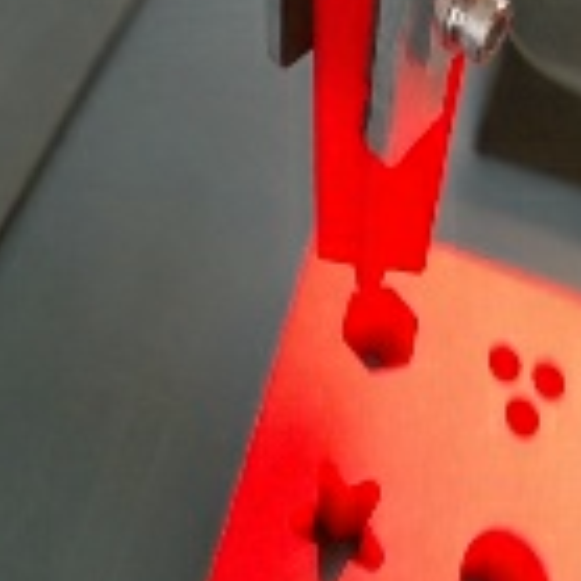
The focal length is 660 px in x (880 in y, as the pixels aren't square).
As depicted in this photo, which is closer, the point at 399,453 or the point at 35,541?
the point at 399,453

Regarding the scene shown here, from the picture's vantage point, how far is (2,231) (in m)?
0.373

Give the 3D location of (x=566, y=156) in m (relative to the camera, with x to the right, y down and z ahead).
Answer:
(0.169, -0.061, 0.390)

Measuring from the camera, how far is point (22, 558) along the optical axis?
301mm

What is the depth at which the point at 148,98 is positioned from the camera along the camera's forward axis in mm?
421

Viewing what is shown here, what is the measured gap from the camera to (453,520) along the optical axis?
0.865 ft

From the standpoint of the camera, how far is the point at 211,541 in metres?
0.307

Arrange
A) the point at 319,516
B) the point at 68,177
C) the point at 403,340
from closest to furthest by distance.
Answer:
1. the point at 319,516
2. the point at 403,340
3. the point at 68,177

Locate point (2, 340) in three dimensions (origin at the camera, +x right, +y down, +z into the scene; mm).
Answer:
(-149, 19, 345)

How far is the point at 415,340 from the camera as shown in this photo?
0.975 ft

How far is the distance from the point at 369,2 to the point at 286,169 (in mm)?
269

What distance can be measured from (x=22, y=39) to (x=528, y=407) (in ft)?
1.043

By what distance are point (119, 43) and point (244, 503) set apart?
0.278 meters

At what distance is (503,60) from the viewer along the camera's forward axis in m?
0.362

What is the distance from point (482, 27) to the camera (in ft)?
0.359

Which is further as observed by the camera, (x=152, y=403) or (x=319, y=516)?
(x=152, y=403)

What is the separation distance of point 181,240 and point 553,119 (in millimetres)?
224

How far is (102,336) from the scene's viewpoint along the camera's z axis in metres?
0.348

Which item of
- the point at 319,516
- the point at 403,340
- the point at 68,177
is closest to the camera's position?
the point at 319,516

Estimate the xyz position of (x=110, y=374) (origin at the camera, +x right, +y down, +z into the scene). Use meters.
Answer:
(-0.091, 0.031, 0.340)

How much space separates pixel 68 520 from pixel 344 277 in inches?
5.95

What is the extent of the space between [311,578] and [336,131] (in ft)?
0.474

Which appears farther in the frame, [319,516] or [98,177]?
[98,177]
